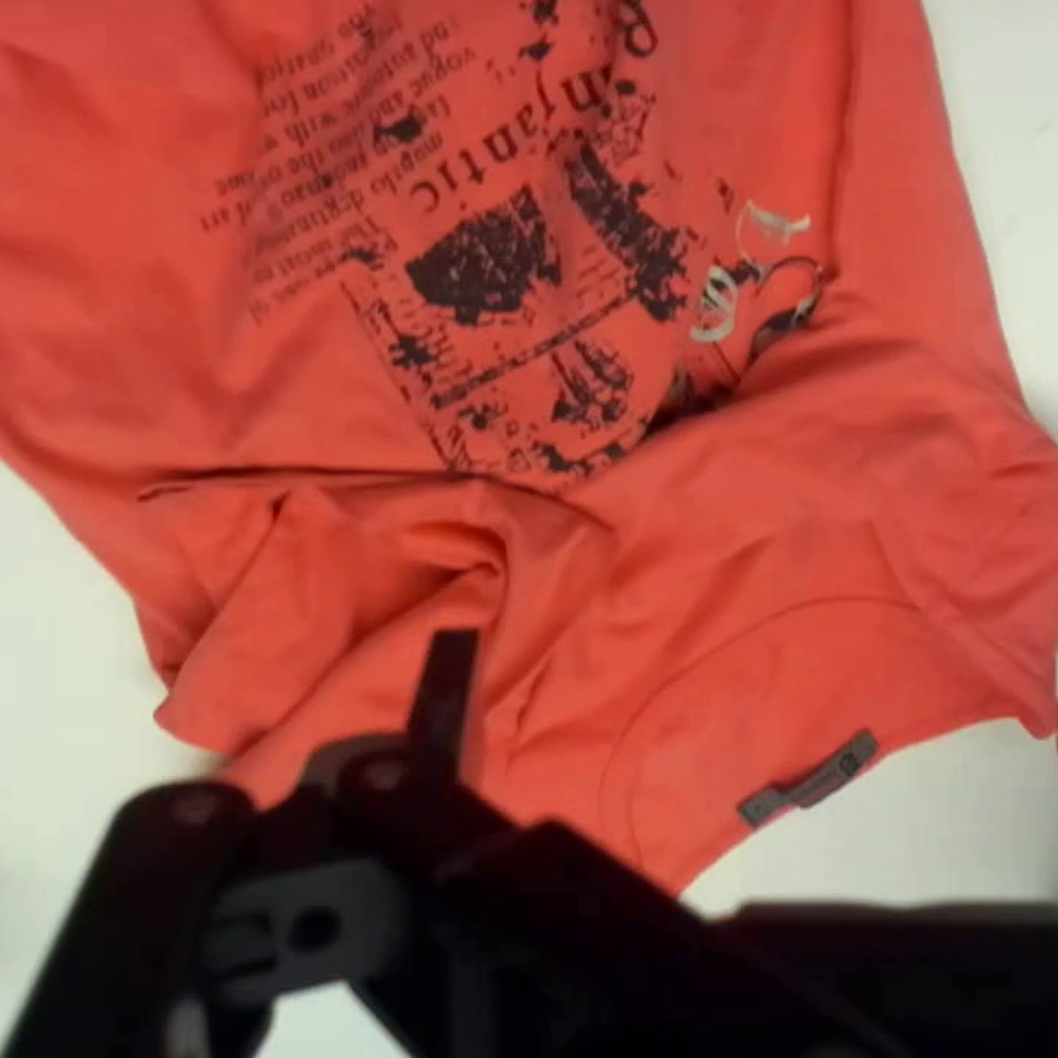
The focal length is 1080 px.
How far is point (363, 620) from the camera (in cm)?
39.8
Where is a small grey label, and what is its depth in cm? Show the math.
Pixel: (829, 776)
Edge pixels: (745, 822), (878, 745)
Size in the image = sqrt((878 - 745)**2 + (822 - 745)**2) = 154 px
Physical size ~ 6.6 cm
Depth = focal length * physical size / size in the image = 1080 * 6.6 / 154 = 46.3 cm
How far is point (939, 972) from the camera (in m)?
0.089
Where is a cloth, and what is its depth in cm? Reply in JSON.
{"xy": [451, 310], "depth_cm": 36.1}
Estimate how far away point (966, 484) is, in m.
0.403
